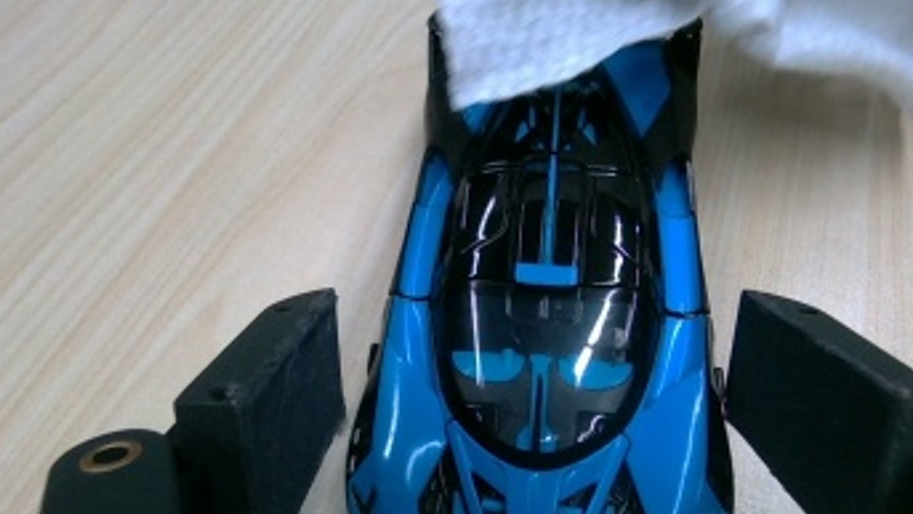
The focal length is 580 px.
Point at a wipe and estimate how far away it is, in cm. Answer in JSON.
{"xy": [874, 25], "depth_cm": 12.8}
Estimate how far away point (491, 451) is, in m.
0.102
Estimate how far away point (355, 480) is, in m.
0.096
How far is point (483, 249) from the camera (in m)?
0.116
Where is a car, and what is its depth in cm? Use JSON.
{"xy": [536, 478], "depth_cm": 10.0}
